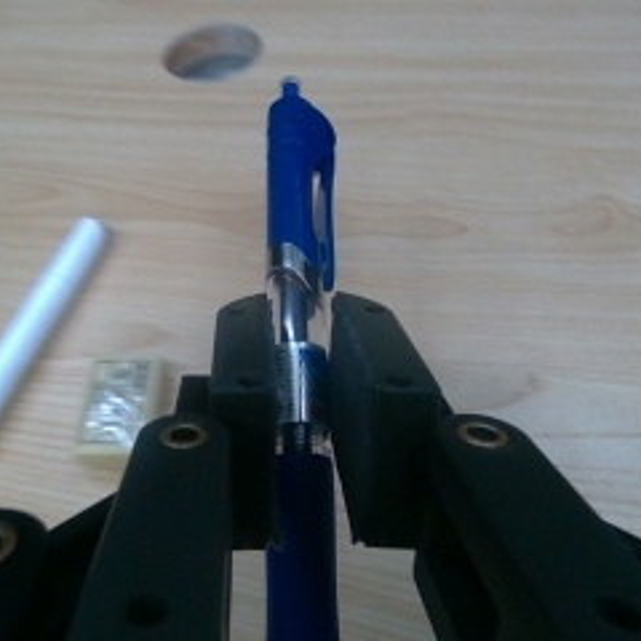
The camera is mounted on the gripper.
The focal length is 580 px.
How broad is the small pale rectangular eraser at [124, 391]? 2.1 cm.
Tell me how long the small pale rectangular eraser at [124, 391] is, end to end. 3.0 cm.
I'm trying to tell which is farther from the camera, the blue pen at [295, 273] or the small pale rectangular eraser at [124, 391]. The small pale rectangular eraser.
